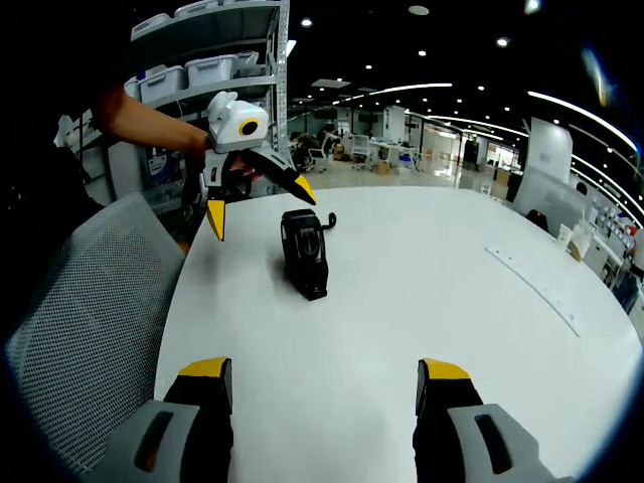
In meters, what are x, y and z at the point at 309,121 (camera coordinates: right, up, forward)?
(-0.420, 3.608, 4.898)

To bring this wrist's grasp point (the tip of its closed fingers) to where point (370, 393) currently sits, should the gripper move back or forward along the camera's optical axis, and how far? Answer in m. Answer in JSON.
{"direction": "forward", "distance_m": 0.024}

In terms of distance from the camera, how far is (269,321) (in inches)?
8.79

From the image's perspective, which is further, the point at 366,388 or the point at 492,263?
the point at 492,263

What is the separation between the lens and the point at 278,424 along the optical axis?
0.417 feet

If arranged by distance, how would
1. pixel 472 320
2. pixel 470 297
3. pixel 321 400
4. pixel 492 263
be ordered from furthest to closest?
pixel 492 263 > pixel 470 297 > pixel 472 320 > pixel 321 400

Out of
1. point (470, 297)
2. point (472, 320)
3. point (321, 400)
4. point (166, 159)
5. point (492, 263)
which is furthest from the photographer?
point (166, 159)

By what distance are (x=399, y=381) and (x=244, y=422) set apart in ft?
0.454

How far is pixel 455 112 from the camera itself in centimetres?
401.5

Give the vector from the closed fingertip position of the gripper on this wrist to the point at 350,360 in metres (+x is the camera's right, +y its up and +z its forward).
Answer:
(0.020, -0.036, 0.055)

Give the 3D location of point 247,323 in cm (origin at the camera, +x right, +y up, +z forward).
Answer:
(-8.7, -7.6, 22.0)

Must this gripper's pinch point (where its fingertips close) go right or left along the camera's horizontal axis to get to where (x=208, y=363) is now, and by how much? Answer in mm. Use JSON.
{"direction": "left", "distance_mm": 62}

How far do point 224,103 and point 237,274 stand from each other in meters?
0.245

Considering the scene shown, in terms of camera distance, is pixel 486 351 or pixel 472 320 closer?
pixel 486 351

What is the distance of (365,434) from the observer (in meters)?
0.118

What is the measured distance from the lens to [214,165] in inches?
9.51

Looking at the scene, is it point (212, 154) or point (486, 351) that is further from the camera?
point (212, 154)

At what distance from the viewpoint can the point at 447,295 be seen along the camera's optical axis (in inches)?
9.67

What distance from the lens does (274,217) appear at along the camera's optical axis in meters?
0.472

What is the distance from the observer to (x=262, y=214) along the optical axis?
0.491 m

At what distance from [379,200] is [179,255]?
0.507m

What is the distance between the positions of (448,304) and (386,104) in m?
6.257

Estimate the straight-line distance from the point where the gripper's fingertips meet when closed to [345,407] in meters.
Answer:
0.065

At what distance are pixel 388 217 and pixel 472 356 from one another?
35.3 cm

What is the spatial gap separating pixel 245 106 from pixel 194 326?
28.5cm

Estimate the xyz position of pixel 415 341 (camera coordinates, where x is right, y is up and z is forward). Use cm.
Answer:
(9.3, -8.9, 19.3)

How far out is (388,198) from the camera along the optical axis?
1.913 ft
